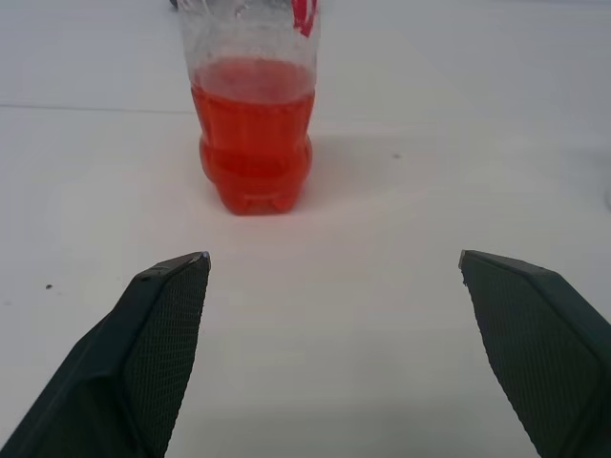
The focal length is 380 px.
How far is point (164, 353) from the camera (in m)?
0.07
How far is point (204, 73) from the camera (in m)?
0.16
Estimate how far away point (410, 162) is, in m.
0.26
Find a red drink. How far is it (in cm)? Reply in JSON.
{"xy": [253, 102], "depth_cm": 16.7}
